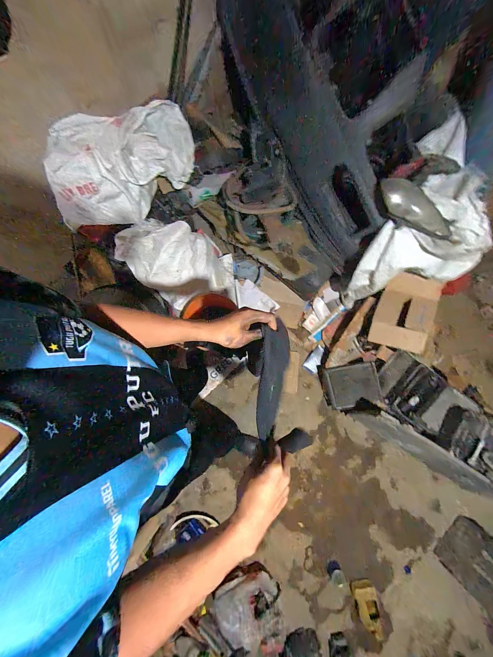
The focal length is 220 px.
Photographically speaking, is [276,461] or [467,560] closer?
[276,461]

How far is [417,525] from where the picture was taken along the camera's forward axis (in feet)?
4.158

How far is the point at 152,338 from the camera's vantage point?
1.352 ft

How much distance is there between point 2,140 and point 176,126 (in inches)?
24.83

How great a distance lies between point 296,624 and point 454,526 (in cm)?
100.3

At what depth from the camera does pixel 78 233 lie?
3.495ft

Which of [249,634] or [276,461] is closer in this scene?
[276,461]

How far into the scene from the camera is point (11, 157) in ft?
2.769

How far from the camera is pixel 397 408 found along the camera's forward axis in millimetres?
1199

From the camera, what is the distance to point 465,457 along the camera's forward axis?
3.141 ft

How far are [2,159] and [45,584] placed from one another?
131.6 cm

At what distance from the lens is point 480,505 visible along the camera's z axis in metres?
1.251

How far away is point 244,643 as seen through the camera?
1.058m

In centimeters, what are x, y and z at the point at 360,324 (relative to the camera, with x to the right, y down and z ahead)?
(66.5, -2.5, 130.2)

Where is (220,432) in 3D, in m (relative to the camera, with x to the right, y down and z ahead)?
(-0.159, 0.628, 1.342)

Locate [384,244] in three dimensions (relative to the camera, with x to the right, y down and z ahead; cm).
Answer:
(56.6, -34.2, 91.2)

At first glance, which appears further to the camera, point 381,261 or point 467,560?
point 467,560

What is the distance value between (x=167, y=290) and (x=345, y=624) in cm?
198.5

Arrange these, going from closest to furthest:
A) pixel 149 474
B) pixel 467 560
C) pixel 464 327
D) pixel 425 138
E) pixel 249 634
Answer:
1. pixel 149 474
2. pixel 425 138
3. pixel 249 634
4. pixel 467 560
5. pixel 464 327

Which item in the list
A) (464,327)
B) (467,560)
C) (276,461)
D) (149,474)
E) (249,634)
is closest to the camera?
(149,474)

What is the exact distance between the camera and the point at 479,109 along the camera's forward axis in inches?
33.38

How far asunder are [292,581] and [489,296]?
80.61 inches

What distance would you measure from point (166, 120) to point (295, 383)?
1.496 m
